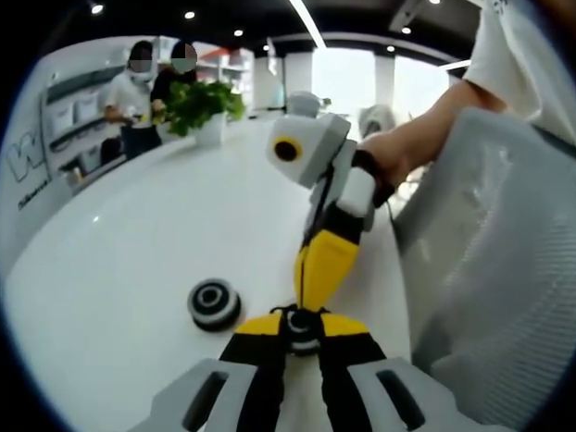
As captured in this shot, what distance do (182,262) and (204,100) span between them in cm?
64.4

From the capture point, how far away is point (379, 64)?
132.22 inches

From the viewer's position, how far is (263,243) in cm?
21.4

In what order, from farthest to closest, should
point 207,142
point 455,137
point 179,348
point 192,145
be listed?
point 192,145 > point 207,142 > point 455,137 > point 179,348

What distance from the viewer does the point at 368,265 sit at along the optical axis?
0.582 ft

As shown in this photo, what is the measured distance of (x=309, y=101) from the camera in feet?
0.528

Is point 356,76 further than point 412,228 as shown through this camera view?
Yes

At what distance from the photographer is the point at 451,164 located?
16.1 centimetres

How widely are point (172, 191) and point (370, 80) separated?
5122 mm

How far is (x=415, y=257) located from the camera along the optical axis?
182 millimetres

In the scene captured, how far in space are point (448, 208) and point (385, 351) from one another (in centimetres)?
15.7

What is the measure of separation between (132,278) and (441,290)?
12.51 inches

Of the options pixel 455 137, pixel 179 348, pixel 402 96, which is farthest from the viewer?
pixel 402 96

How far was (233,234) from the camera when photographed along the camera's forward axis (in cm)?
22.9

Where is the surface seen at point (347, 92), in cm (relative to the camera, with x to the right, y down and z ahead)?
(141.5, -304.8, 396.9)

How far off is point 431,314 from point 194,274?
0.227 meters

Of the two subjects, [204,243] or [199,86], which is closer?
[204,243]

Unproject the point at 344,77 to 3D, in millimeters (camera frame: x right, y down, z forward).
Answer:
(1339, -3411, 3798)

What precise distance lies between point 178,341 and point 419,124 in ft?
1.074

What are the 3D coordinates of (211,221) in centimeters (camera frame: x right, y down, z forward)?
(-10.4, 0.7, 25.5)

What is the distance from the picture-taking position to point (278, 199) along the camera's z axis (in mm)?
298

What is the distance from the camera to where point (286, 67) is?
13.267 ft

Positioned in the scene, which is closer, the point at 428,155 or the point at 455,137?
the point at 455,137
